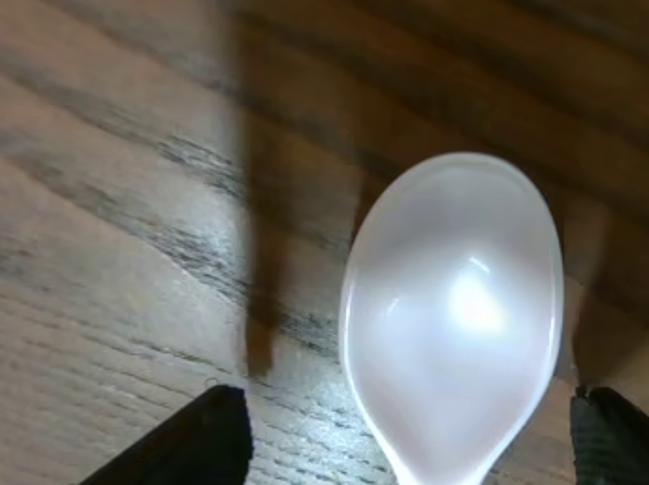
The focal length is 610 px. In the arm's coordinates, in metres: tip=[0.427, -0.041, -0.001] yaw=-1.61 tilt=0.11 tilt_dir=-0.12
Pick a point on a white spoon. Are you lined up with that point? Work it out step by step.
White spoon: pixel (450, 297)
Spot straight below the gripper: (395, 419)
Error right in the picture ≈ 0.008 m
Error up in the picture ≈ 0.021 m
Picture right, in the arm's axes = (cos(yaw), sin(yaw)) = (cos(-1.61), sin(-1.61)) = (-0.039, -0.999)
Picture up, in the arm's axes = (-sin(yaw), cos(yaw)) = (0.999, -0.039)
Move = error right · picture right + error up · picture up = 0.008 · (-0.039, -0.999) + 0.021 · (0.999, -0.039) = (0.021, -0.009) m
New position = tip + move = (0.427, -0.041) + (0.021, -0.009) = (0.448, -0.050) m
Distance to move = √(0.021² + (-0.009)²) = 0.023 m
Lined up (within 0.02 m)? 0.023 ≥ 0.02, so no
